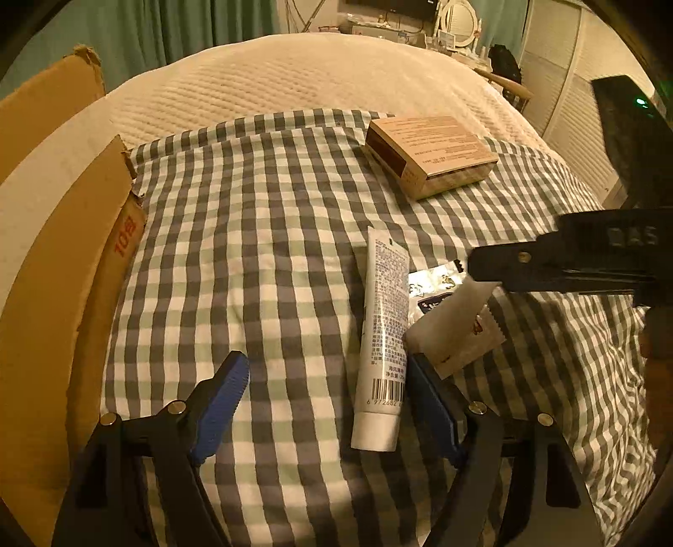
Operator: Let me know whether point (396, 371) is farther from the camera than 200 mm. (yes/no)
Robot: no
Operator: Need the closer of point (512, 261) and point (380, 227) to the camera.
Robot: point (512, 261)
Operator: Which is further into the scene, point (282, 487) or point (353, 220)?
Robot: point (353, 220)
